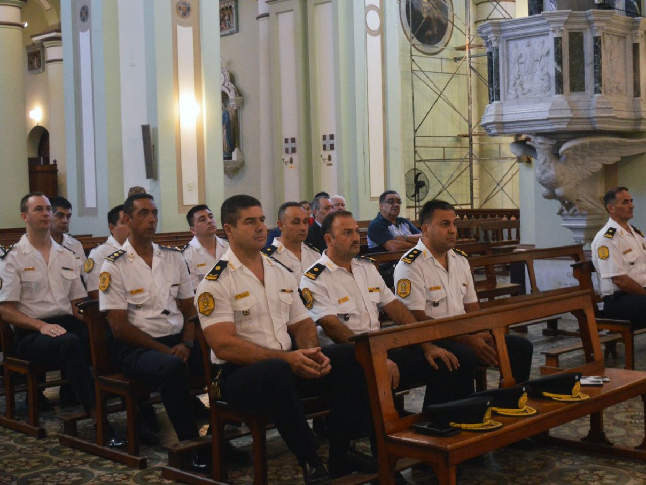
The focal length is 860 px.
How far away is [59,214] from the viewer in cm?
583

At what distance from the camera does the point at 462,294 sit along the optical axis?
4406 millimetres

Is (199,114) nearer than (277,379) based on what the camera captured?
No

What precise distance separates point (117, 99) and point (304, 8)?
4269 millimetres

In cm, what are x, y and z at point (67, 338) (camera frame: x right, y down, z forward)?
(-132, 50, 449)

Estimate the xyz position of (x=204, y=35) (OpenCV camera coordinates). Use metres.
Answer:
(-1.44, -2.53, 10.55)

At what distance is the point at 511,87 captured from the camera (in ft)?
24.2

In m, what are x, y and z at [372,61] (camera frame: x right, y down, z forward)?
(0.76, -2.79, 13.24)

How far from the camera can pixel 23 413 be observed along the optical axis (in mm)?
5127

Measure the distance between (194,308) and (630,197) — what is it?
116 inches

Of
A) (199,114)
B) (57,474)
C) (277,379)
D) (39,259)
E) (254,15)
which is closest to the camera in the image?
(277,379)

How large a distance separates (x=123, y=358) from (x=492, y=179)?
42.9 feet

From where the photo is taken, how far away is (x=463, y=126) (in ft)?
54.6

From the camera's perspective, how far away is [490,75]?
762cm

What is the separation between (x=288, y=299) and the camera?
12.2 feet

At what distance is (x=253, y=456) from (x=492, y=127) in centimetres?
469

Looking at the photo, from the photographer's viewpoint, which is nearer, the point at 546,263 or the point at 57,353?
the point at 57,353

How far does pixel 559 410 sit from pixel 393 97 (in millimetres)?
10496

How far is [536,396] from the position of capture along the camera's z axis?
11.4 feet

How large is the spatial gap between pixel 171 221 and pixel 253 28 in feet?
23.1

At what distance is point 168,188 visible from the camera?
10429mm

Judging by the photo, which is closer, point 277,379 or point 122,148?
point 277,379

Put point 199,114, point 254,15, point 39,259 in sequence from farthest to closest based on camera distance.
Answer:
1. point 254,15
2. point 199,114
3. point 39,259
